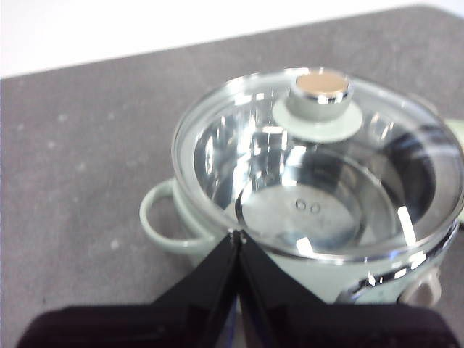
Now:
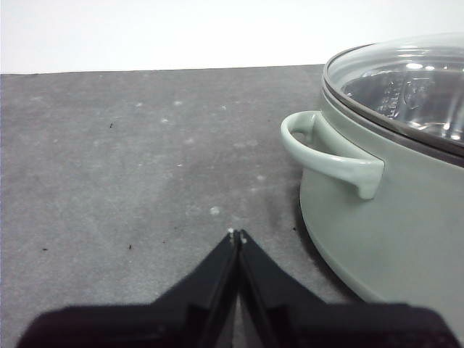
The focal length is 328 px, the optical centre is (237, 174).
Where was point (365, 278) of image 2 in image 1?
hidden
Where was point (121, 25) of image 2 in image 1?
out of view
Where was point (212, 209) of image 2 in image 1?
[112, 243]
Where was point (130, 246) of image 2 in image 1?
[43, 300]
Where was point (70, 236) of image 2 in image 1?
out of view
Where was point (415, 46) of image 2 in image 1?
[253, 83]
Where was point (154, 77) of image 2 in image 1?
[31, 83]
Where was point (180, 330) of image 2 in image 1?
on the gripper
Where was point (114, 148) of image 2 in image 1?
[5, 191]
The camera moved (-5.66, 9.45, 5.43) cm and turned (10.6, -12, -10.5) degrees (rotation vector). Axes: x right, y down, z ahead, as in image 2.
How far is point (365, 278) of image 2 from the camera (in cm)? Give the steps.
Same point in image 1: hidden, so can't triangulate
Depth by eye: about 20.8 cm
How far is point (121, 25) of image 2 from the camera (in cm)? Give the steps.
Same point in image 1: out of view, so can't triangulate
Depth by eye: about 66.5 cm
